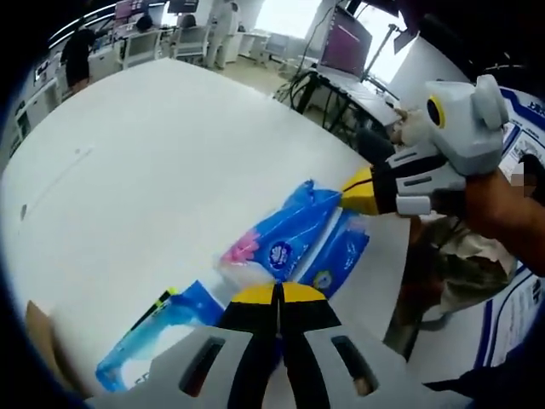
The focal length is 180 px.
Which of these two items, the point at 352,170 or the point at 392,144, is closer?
the point at 352,170

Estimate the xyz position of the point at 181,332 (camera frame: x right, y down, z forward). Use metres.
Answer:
(-0.078, 0.103, 0.099)

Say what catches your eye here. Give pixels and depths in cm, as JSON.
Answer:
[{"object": "blue tissue pack", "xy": [285, 243], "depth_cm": 13.0}, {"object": "white tabletop", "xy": [162, 162], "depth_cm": 22.2}]

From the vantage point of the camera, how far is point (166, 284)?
0.144 m

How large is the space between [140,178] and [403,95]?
4.423 m

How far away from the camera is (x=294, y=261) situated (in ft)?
0.415

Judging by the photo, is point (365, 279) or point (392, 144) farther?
point (392, 144)

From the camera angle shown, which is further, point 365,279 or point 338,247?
point 365,279

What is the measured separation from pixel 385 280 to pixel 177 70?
2.747 feet

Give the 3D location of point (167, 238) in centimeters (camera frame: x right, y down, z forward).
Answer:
(-12.5, 3.9, 17.1)

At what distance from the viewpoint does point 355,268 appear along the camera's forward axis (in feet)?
0.730

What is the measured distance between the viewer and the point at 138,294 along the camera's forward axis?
0.408 ft

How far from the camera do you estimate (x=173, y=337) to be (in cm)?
9.3

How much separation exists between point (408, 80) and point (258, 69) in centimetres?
320.3

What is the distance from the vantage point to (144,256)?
149mm

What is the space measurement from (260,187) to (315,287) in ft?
0.517

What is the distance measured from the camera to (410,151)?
0.477 ft

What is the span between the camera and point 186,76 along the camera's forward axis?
41.8cm
